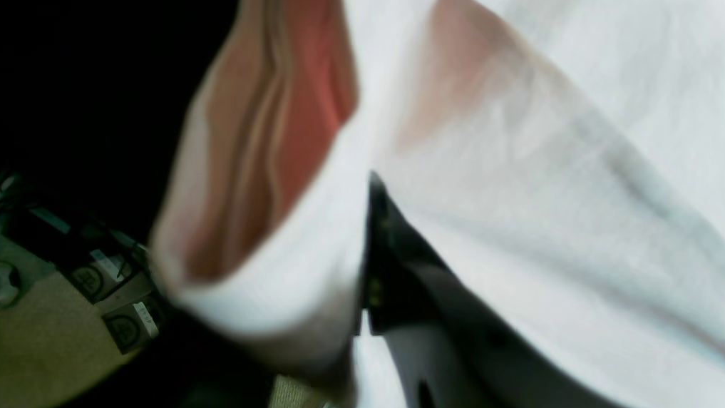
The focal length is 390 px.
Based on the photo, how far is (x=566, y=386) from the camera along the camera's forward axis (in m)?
0.06

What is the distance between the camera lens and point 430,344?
7.3 centimetres

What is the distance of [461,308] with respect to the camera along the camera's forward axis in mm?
70

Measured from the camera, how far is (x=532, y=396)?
53 millimetres
